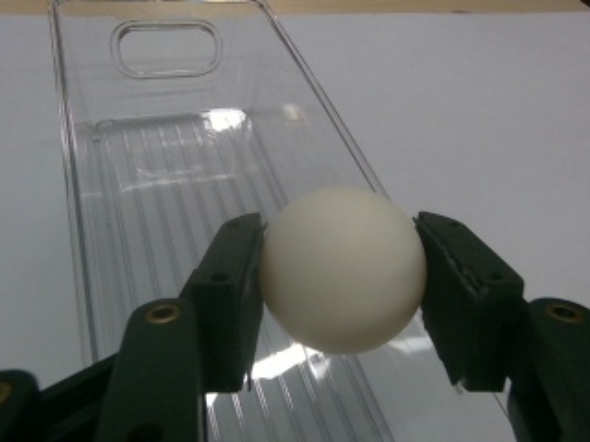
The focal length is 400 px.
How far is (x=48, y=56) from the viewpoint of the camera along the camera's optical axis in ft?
0.85

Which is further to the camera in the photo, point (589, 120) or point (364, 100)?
point (589, 120)

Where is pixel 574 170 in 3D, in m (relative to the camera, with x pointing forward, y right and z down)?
(0.296, 0.210, -0.038)

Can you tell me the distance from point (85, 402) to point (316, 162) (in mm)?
201

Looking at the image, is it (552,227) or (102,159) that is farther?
(552,227)

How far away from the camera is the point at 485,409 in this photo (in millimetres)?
178

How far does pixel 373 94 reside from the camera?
0.30 metres

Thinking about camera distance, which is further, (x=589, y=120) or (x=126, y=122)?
(x=589, y=120)

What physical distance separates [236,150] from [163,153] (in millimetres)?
42

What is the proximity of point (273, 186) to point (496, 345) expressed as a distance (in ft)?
0.56

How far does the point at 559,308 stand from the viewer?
0.220 ft

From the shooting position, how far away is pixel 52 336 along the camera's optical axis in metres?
0.16

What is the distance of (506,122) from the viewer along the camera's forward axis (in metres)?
0.32

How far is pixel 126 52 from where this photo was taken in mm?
275

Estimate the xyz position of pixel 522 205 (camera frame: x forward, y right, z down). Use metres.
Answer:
(0.262, 0.151, -0.010)

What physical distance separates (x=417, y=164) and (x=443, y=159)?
2.3 centimetres

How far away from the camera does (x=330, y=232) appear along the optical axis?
69 millimetres
